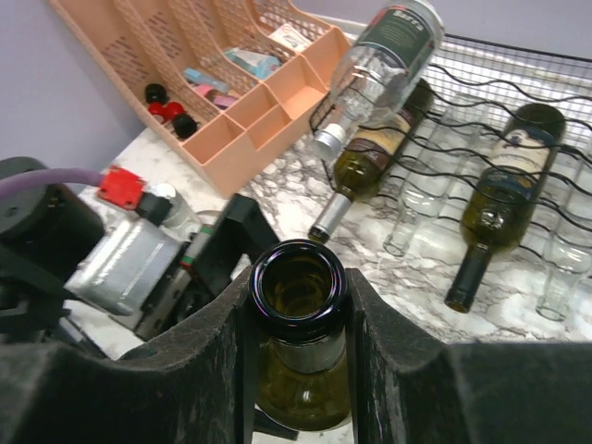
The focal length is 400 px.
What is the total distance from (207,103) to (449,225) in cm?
41.6

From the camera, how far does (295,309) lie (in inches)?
5.55

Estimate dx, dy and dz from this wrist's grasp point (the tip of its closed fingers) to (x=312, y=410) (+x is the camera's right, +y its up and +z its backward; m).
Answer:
(0.003, -0.063, -0.026)

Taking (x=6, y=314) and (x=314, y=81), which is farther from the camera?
(x=314, y=81)

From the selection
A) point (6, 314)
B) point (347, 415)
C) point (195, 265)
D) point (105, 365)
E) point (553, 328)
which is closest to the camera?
point (105, 365)

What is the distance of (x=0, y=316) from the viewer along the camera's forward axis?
27.5cm

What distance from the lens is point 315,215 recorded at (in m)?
0.591

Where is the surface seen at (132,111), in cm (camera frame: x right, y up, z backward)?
(-31.7, 21.5, -80.0)

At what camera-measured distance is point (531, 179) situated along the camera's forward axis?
447mm

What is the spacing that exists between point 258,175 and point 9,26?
1.357ft

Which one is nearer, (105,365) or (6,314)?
(105,365)

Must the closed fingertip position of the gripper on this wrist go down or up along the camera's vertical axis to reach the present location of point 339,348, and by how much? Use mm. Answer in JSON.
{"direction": "down", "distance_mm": 27}

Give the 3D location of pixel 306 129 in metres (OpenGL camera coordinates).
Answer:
(0.019, 0.156, -0.675)

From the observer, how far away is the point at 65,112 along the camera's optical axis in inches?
27.82

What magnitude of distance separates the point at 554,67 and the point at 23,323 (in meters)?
0.754

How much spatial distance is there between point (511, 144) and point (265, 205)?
350 millimetres

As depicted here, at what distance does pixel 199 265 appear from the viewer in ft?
0.771

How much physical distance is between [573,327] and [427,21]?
1.288 feet

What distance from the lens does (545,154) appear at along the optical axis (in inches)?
18.17

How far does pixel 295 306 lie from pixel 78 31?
0.654 m

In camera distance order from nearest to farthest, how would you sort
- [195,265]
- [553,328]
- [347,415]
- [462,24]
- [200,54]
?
[347,415] < [195,265] < [553,328] < [462,24] < [200,54]

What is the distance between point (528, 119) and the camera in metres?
0.495

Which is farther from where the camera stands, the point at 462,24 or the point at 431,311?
the point at 462,24

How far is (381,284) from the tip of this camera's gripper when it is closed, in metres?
0.384

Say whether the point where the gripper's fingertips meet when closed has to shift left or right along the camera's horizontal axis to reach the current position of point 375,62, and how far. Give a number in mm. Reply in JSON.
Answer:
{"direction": "right", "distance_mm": 85}

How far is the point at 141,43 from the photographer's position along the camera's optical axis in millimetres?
721

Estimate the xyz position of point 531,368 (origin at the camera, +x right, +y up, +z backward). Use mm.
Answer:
(20, -12, -32)
